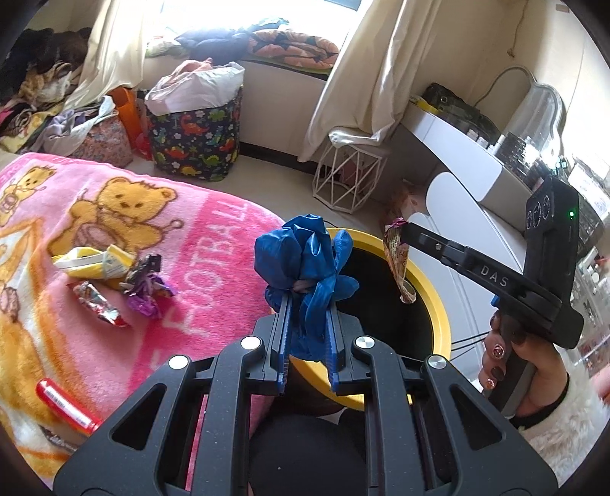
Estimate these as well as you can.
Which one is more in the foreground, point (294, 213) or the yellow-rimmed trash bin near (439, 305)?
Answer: The yellow-rimmed trash bin near (439, 305), by the look of it.
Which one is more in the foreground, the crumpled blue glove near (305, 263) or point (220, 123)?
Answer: The crumpled blue glove near (305, 263), by the look of it.
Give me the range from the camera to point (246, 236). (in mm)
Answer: Maybe 337 millimeters.
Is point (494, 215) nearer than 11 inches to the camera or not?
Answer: No.
